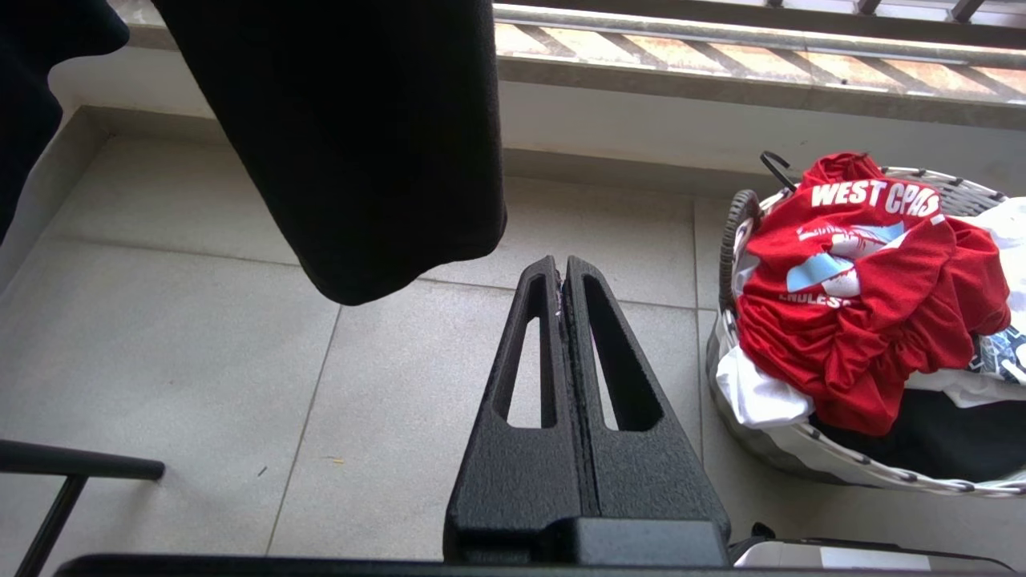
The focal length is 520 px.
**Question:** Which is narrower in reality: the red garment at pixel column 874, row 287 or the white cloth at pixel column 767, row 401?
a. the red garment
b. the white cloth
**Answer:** b. the white cloth

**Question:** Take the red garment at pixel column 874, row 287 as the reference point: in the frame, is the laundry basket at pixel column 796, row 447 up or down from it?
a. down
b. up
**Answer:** a. down

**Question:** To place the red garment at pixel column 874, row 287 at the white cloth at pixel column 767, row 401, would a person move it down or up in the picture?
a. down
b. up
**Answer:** a. down

